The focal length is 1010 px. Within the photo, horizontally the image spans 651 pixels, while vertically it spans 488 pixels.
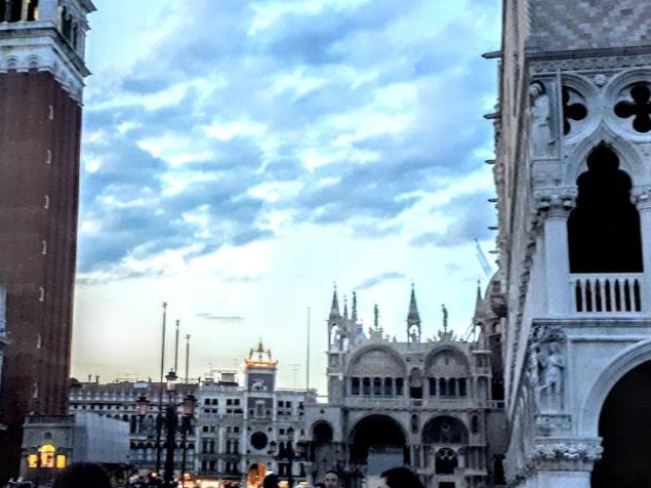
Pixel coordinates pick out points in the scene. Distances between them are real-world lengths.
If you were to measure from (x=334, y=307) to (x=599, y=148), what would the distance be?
188ft

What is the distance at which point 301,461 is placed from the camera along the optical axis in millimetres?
78640

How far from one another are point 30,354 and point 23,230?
749 centimetres

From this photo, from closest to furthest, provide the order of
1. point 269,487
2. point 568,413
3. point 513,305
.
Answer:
point 269,487 → point 568,413 → point 513,305

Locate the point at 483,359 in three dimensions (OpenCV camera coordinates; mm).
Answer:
(10574, 7799, 69097)

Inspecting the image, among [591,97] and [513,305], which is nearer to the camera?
[591,97]

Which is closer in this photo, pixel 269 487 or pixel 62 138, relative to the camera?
pixel 269 487

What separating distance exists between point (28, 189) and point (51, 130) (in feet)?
13.4

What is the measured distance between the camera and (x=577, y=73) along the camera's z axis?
20218 millimetres

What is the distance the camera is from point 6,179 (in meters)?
59.5

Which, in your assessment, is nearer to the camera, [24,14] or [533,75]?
[533,75]

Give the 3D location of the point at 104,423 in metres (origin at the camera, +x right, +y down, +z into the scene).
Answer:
(-11.76, 9.58, 52.54)

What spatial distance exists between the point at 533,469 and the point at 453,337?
48074 millimetres

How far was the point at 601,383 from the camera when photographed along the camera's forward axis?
18775 mm

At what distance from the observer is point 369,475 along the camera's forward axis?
4925cm

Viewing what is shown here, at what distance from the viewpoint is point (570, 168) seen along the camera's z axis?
19.7 meters

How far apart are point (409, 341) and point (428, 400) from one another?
173 inches

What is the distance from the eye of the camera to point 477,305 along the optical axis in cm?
8074

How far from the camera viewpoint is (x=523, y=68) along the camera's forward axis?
20.7 m

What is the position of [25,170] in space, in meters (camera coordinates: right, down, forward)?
(-18.17, -4.44, 59.54)

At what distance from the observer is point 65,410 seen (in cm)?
6089

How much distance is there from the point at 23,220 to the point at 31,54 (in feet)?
34.9

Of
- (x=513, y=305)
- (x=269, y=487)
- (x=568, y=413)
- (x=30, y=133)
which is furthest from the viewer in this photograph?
(x=30, y=133)
